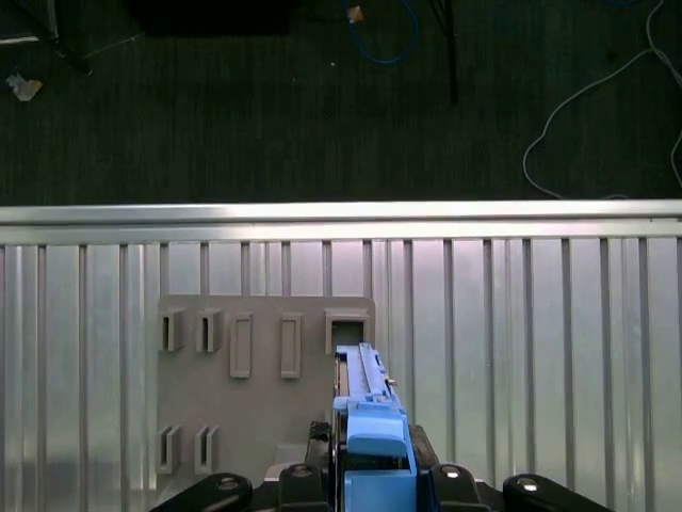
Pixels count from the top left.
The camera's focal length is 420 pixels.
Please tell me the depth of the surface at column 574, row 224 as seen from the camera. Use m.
The z-distance from the camera to the surface at column 574, row 224 is 0.42 m.
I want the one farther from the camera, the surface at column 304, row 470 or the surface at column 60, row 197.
Of the surface at column 304, row 470 and the surface at column 60, row 197, the one farther from the camera is the surface at column 60, row 197.
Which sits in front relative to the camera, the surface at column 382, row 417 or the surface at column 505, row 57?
Comparing the surface at column 382, row 417 with the surface at column 505, row 57, the nearer to the camera is the surface at column 382, row 417.
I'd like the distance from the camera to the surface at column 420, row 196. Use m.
In camera coordinates, the surface at column 420, row 196 has a depth of 1.25 m.
